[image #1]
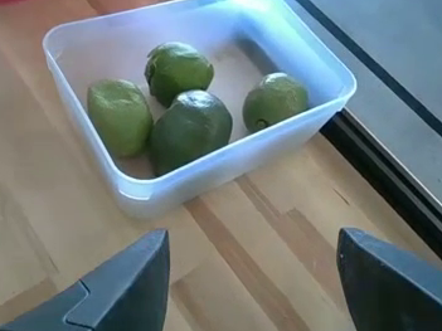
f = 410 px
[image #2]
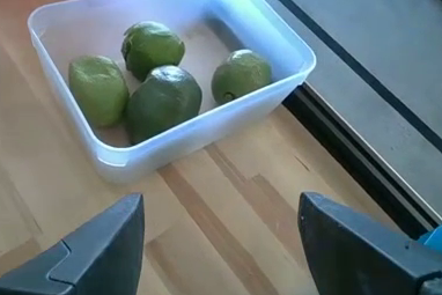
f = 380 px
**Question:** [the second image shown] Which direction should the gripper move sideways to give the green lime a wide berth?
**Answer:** Right

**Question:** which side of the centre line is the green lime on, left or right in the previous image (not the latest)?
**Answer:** Left

